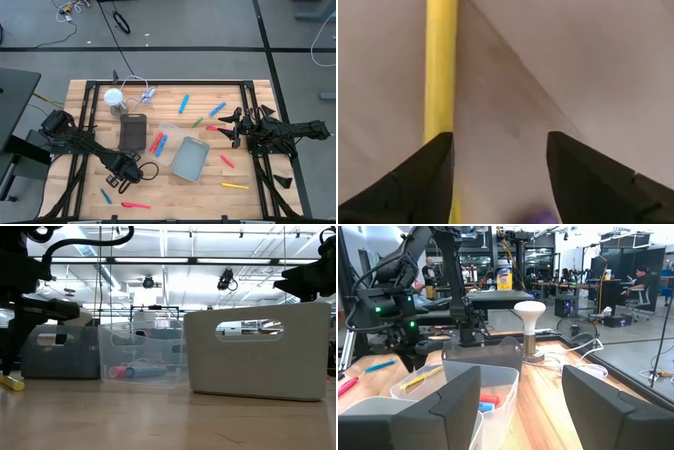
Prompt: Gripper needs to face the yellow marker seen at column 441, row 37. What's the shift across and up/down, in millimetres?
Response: left: 20 mm and up: 35 mm

